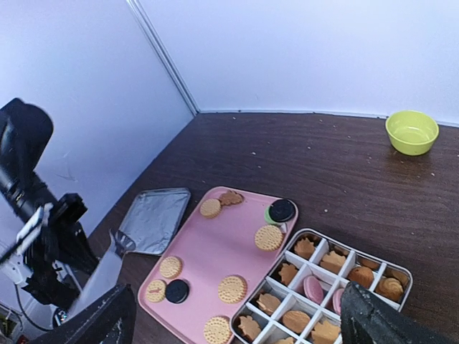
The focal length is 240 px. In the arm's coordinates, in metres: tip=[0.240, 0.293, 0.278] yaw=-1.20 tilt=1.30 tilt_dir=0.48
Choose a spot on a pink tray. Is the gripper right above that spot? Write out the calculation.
Pink tray: at (216, 249)
Spot straight below the gripper: below the image
Offset right in the image ≈ -0.144 m
Offset up in the image ≈ 0.204 m
Image right, in the arm's axes = (cos(yaw), sin(yaw)) = (cos(-1.20), sin(-1.20)) = (0.362, -0.932)
Image up, in the arm's axes = (-sin(yaw), cos(yaw)) = (0.932, 0.362)
Move = offset right * image right + offset up * image up = -0.144 * (0.362, -0.932) + 0.204 * (0.932, 0.362) = (0.138, 0.208) m
New position = tip + move = (0.240, 0.293) + (0.138, 0.208) = (0.378, 0.501) m
Distance to move = sqrt(0.138^2 + 0.208^2) = 0.250 m
Lined up (within 0.02 m)? 0.250 >= 0.02, so no
